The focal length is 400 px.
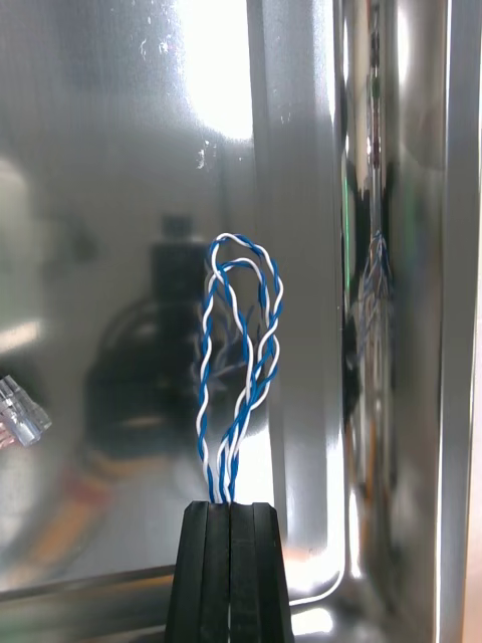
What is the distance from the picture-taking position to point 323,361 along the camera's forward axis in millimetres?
141

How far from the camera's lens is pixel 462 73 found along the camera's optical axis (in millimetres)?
104

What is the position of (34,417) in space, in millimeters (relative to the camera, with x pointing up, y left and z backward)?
(-32, 66, -131)

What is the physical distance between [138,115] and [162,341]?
7.1 centimetres

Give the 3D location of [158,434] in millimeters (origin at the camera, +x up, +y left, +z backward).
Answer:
(-39, 26, -137)

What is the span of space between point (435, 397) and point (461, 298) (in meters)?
0.030

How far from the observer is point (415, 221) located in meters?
0.119

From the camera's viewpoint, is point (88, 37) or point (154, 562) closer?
point (88, 37)

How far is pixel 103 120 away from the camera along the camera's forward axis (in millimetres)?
120

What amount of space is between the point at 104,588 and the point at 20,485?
50mm

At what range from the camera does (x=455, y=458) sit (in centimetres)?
12.0

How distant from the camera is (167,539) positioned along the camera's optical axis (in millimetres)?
144

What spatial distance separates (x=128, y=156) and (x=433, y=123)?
90 millimetres

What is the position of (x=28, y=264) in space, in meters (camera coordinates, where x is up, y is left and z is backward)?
(0.018, 0.064, -0.123)

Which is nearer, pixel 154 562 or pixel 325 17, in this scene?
pixel 325 17

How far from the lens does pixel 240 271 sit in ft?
0.435

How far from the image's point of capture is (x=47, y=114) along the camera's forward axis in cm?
11.7

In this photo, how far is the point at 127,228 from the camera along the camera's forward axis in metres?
0.125

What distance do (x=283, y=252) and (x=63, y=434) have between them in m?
0.096
